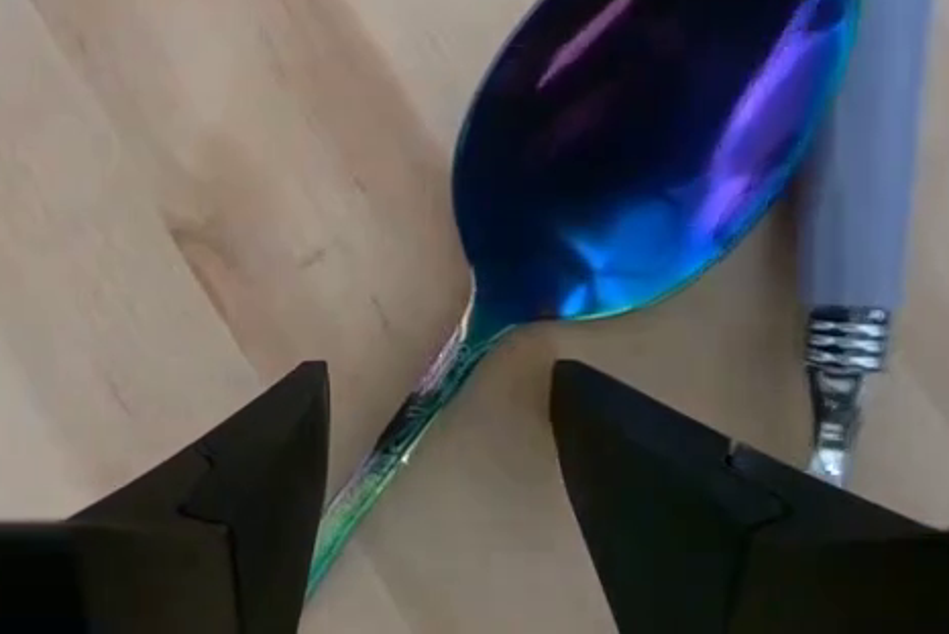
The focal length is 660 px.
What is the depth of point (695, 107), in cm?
8.5
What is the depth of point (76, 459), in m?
0.14
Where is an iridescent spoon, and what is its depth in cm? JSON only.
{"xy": [662, 80], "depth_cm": 8.5}
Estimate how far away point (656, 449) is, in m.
0.07
